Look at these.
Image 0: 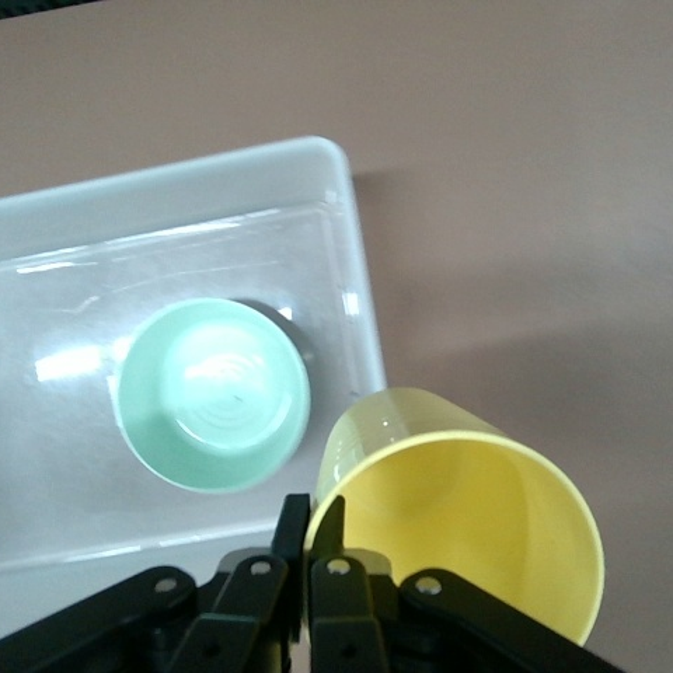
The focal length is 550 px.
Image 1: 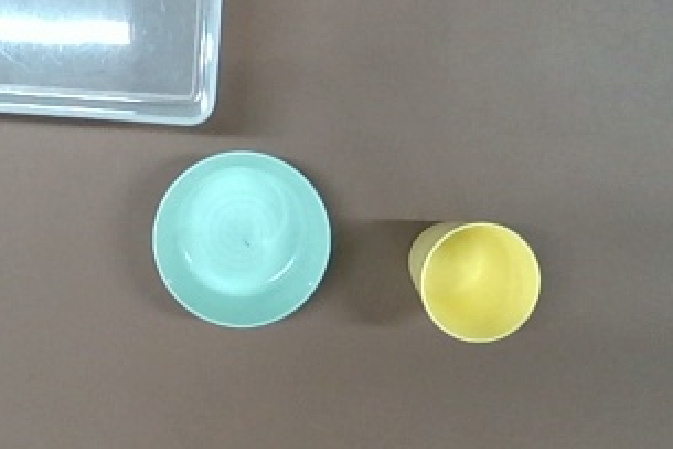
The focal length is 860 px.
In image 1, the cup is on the right.
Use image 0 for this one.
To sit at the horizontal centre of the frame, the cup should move right.
